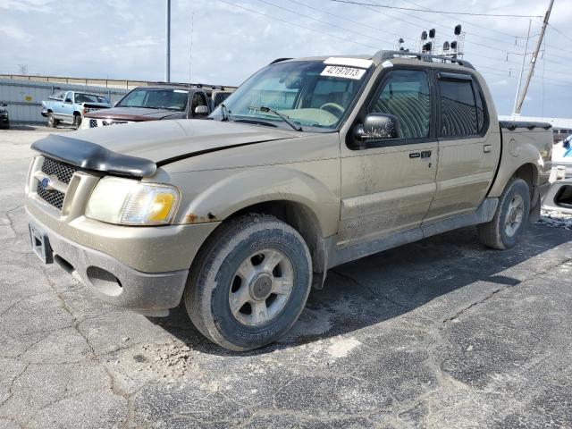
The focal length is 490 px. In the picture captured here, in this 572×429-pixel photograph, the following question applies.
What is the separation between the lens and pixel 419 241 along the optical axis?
229 inches

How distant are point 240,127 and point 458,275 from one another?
103 inches

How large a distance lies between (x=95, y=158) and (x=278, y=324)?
1.50m

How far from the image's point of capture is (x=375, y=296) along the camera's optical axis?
4.09 metres

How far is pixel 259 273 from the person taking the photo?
3.02 meters

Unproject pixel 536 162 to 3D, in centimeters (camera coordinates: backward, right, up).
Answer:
(-547, 279, 58)

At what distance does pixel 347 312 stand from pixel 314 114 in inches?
59.5

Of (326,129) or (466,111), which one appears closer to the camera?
(326,129)

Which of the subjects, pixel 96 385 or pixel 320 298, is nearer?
pixel 96 385

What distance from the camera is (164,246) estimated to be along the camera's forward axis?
256 centimetres

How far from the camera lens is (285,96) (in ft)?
12.9

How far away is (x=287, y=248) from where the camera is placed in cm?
309

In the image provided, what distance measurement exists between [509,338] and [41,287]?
3560 mm

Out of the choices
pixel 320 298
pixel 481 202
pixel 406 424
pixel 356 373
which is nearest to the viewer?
pixel 406 424

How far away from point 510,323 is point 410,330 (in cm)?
82

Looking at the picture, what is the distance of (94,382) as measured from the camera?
2.68 metres

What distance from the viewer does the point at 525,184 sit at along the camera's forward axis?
549 cm

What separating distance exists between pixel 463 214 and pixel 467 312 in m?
1.24

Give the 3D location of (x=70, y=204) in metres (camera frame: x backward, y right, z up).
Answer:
(-2.76, -1.21, 0.06)

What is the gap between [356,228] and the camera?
142 inches

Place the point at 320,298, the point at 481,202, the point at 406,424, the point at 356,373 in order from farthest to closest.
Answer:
1. the point at 481,202
2. the point at 320,298
3. the point at 356,373
4. the point at 406,424

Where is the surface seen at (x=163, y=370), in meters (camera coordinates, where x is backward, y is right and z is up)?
(-2.84, -0.71, -0.90)
